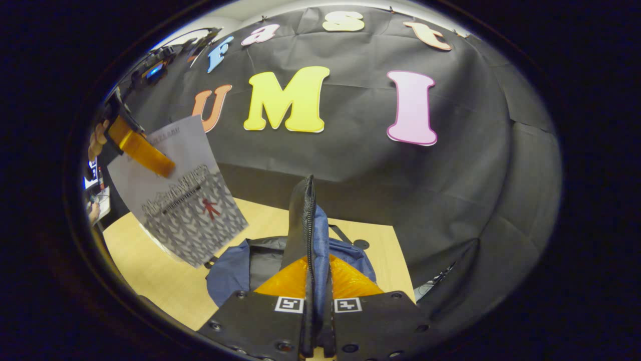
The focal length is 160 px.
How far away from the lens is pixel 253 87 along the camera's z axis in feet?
1.724

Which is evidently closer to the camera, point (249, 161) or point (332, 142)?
point (332, 142)

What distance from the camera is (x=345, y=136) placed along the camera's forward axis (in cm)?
50.2

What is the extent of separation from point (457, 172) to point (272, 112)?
738mm

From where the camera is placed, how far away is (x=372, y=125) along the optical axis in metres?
0.462

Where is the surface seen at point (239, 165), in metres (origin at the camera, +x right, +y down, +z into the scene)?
(-0.360, -0.100, 0.633)

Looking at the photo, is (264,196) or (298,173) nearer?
(298,173)

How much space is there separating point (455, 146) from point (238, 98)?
0.904 metres

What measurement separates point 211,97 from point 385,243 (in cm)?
113.0

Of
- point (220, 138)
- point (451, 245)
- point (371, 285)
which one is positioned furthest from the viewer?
point (220, 138)

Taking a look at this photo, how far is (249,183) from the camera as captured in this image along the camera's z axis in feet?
2.143

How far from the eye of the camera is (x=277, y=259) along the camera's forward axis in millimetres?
360

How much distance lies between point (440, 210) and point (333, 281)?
1.911ft

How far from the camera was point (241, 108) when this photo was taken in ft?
1.865

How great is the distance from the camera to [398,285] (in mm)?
309

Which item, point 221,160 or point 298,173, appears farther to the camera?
point 221,160

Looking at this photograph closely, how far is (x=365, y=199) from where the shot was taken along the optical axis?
0.575 meters

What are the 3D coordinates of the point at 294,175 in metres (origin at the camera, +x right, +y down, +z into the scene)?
(-0.098, -0.041, 0.586)

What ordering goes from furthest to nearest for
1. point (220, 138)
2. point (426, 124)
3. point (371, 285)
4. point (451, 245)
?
point (220, 138), point (451, 245), point (426, 124), point (371, 285)

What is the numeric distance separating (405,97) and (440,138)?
19.0 centimetres

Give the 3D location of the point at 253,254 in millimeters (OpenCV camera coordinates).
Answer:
(-181, 211, 364)

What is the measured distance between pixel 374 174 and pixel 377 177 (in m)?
0.016

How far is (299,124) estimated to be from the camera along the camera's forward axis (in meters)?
0.535
